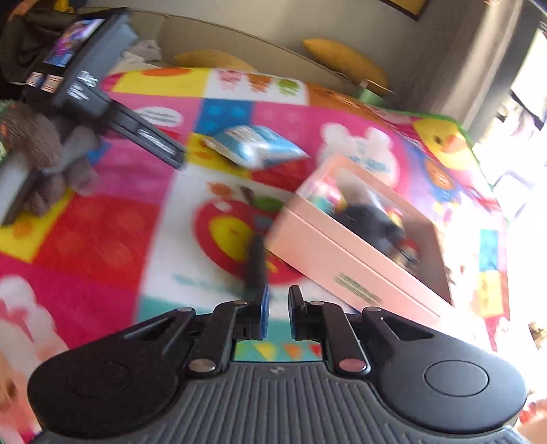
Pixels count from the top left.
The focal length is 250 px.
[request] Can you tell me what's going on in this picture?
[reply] A black gripper reaches over a colourful patterned mat holding a pale pink open box with things inside and a blue-and-white packet, while another dark device with a small screen shows at the upper left.
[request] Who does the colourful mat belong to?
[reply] Can't tell from the photo.
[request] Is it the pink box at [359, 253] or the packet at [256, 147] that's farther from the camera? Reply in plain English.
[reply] The packet is further away.
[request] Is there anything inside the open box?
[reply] Yes, there are some items in it, including something dark.
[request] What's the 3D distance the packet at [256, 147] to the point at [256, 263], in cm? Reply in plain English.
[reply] The distance is about 17.4 centimeters.
